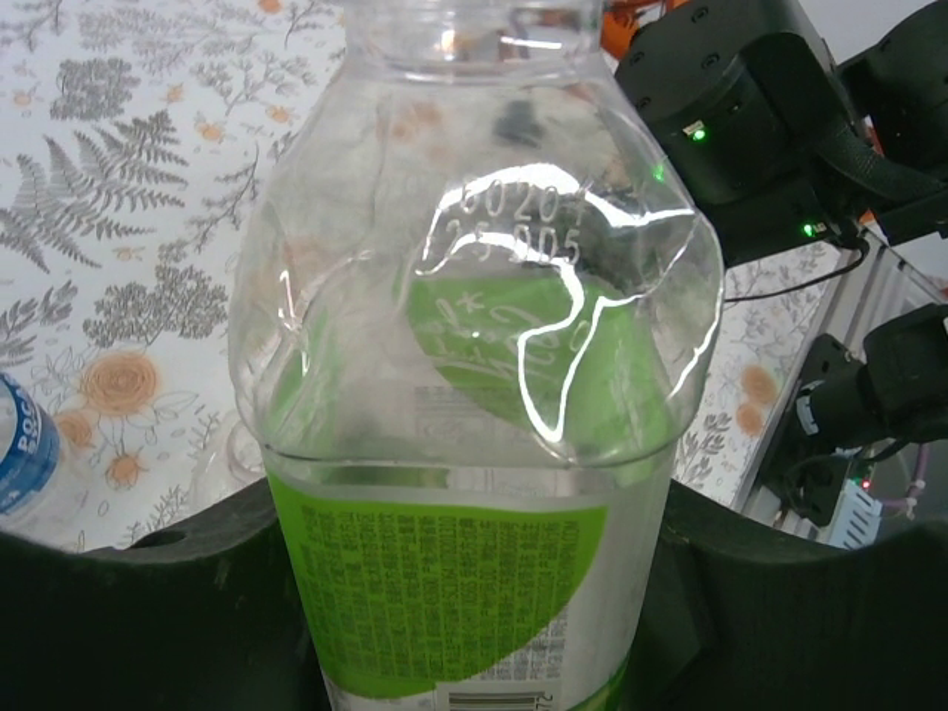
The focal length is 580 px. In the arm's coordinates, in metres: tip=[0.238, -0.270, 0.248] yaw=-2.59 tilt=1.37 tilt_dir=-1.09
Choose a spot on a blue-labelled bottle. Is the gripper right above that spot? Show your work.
Blue-labelled bottle: at (21, 448)
Going straight down, the gripper lands at: (352, 563)
Offset right in the picture ≈ -0.146 m
Offset up in the picture ≈ 0.018 m
Picture right, in the arm's axes = (cos(yaw), sin(yaw)) = (cos(-2.59), sin(-2.59)) = (-0.852, -0.524)
Picture up, in the arm's axes = (-sin(yaw), cos(yaw)) = (0.524, -0.852)
Move = offset right × picture right + offset up × picture up = -0.146 × (-0.852, -0.524) + 0.018 × (0.524, -0.852) = (0.134, 0.061) m
Goal = tip + move = (0.238, -0.270) + (0.134, 0.061) = (0.372, -0.209) m
Distance to move = √(0.134² + 0.061²) = 0.147 m
Lined up (within 0.02 m)? 0.147 ≥ 0.02, so no
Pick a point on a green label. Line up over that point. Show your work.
Green label: at (459, 578)
Going straight down, the gripper lands at: (352, 563)
Offset right in the picture ≈ -0.023 m (measured in the arm's xy plane; from this camera angle, the point appears right of the landing spot)
Offset up in the picture ≈ -0.046 m
Picture right, in the arm's axes = (cos(yaw), sin(yaw)) = (cos(-2.59), sin(-2.59)) = (-0.852, -0.524)
Picture up, in the arm's axes = (-sin(yaw), cos(yaw)) = (0.524, -0.852)
Move = offset right × picture right + offset up × picture up = -0.023 × (-0.852, -0.524) + (-0.046) × (0.524, -0.852) = (-0.005, 0.051) m
Goal = tip + move = (0.238, -0.270) + (-0.005, 0.051) = (0.233, -0.219) m
Distance to move = √((-0.005)² + 0.051²) = 0.051 m
Lined up already (within 0.02 m)? 0.051 ≥ 0.02, so no
